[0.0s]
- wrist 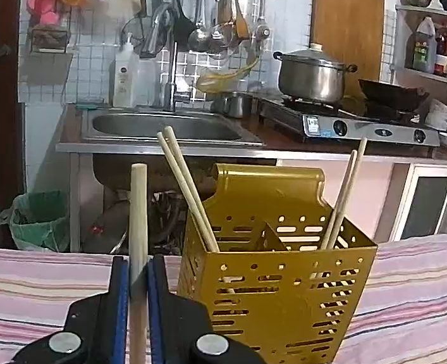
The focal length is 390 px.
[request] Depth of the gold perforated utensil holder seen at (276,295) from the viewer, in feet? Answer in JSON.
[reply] {"answer_ft": 1.0}
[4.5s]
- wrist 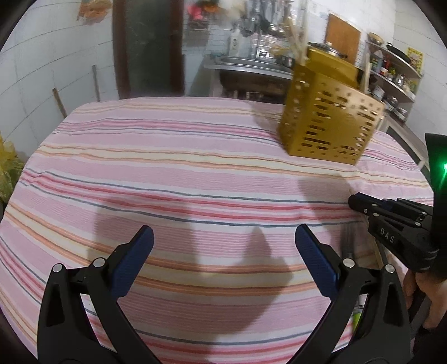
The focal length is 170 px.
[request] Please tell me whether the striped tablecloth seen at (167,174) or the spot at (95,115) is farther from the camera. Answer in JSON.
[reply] {"answer": "spot at (95,115)"}
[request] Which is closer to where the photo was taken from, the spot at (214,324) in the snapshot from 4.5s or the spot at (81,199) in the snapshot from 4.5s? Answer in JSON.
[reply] {"answer": "spot at (214,324) in the snapshot from 4.5s"}
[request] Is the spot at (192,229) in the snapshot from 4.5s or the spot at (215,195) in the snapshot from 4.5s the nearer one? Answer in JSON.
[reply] {"answer": "spot at (192,229) in the snapshot from 4.5s"}
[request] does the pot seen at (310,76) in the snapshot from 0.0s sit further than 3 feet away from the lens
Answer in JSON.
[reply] {"answer": true}
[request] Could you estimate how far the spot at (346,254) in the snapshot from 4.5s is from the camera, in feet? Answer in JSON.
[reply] {"answer_ft": 0.4}
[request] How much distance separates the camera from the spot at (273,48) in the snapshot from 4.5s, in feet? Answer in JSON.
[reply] {"answer_ft": 3.5}
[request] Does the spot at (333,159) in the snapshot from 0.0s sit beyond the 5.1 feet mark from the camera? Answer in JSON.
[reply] {"answer": false}
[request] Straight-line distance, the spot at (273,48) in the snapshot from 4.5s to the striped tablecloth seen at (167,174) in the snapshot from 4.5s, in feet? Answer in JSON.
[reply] {"answer_ft": 4.6}
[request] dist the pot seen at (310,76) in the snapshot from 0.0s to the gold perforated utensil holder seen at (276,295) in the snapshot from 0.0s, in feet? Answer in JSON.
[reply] {"answer_ft": 3.6}
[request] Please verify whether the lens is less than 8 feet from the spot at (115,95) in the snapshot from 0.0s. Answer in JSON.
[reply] {"answer": true}
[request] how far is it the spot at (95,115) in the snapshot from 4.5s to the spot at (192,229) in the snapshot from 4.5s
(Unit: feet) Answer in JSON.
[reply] {"answer_ft": 1.1}
